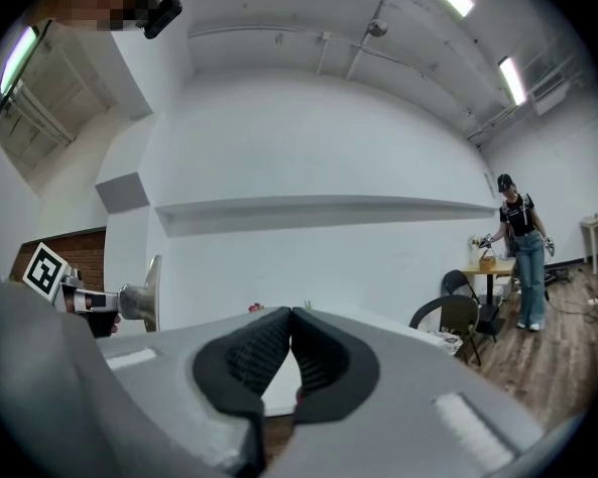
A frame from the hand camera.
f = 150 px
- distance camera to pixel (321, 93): 43 inches.
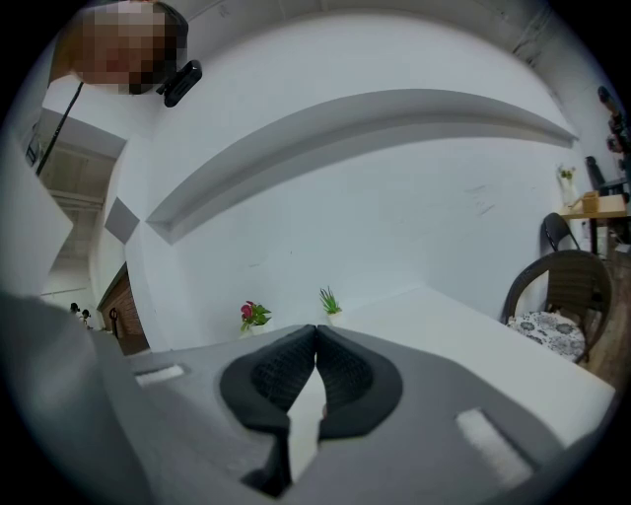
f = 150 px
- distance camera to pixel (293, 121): 17 inches.
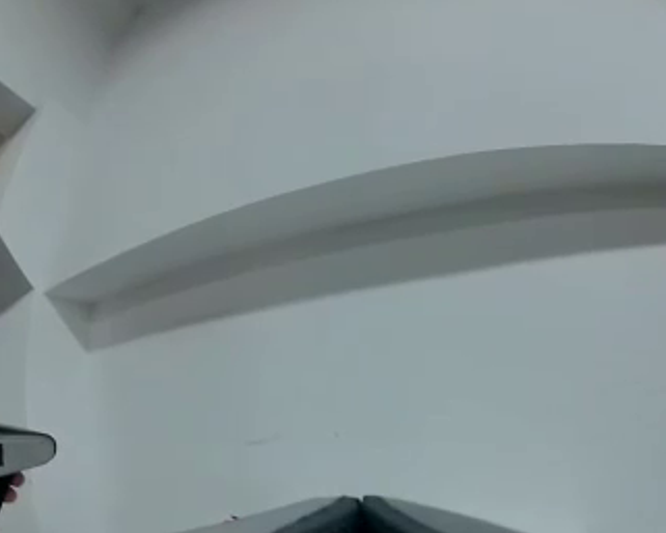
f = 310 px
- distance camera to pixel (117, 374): 30 inches.
